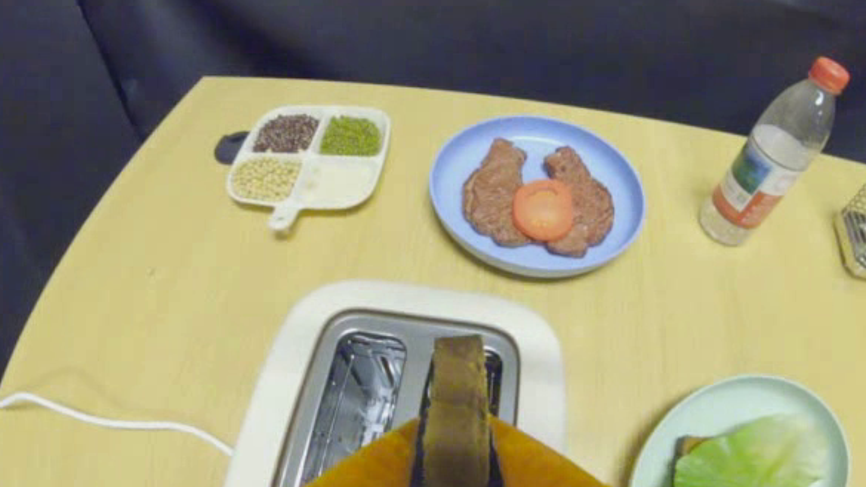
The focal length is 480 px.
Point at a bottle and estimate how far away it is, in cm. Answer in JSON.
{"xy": [785, 142], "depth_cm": 33.3}
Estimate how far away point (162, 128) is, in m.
0.514
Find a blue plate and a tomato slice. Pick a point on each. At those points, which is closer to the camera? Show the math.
Blue plate: at (542, 135), depth ≈ 50.7 cm
Tomato slice: at (542, 202), depth ≈ 42.7 cm
Comparison: 42.7 < 50.7
Closer: tomato slice
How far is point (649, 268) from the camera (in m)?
0.416
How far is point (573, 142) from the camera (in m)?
0.502
